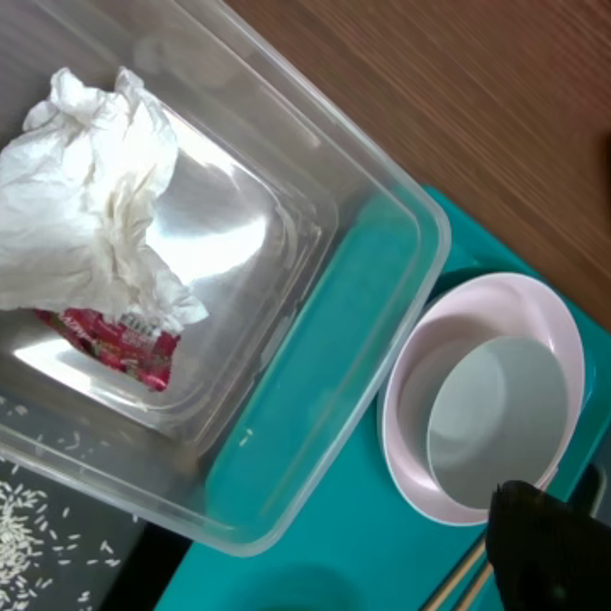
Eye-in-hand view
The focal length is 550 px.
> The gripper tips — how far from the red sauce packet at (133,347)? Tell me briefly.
Looks like 7.6 inches.
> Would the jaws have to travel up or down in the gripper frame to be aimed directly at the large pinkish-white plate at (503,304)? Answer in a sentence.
You'd move down.
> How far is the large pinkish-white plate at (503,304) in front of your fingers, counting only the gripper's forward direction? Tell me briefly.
Still 11.3 inches.
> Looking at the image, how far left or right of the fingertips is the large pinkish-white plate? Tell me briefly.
Roughly 7.8 inches to the right.
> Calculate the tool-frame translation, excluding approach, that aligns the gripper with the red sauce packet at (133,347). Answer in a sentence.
It's 1.9 inches to the left and 2.8 inches down.
